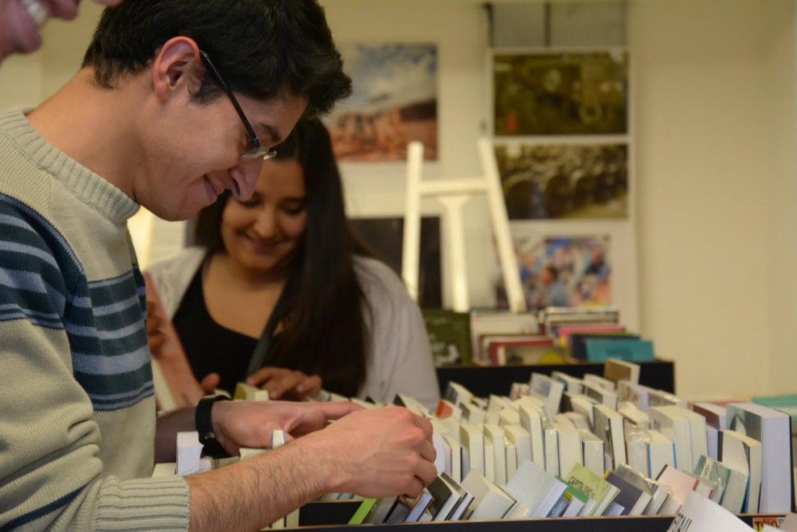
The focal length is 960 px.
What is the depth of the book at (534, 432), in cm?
118.8
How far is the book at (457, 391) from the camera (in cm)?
170.5
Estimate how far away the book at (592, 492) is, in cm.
104.9
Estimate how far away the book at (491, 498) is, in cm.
103.4
